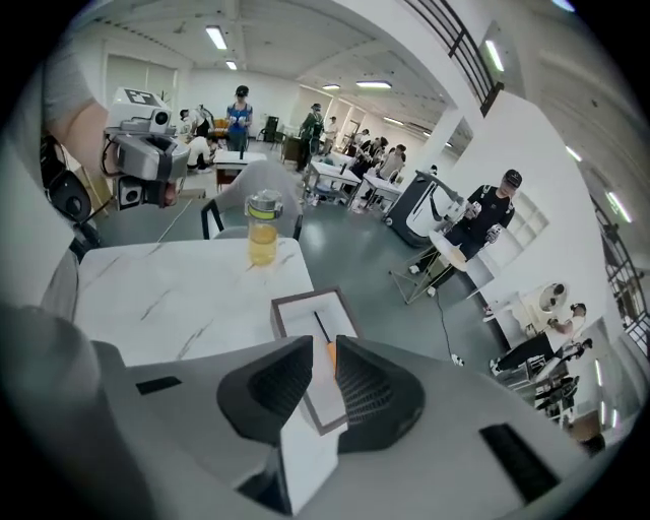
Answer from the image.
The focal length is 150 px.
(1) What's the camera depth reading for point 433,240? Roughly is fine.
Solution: 45 inches
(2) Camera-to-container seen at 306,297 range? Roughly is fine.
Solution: 10 inches
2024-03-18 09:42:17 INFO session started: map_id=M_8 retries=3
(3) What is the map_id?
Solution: The map_id is M_8.
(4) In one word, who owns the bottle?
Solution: Unknown
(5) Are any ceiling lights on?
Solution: Yes, several are lit.
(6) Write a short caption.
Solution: Gripper over a tray in a busy workroom
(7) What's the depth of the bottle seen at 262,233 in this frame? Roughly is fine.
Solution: 11 inches
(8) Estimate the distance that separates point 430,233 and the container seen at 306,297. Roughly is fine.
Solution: 57 inches
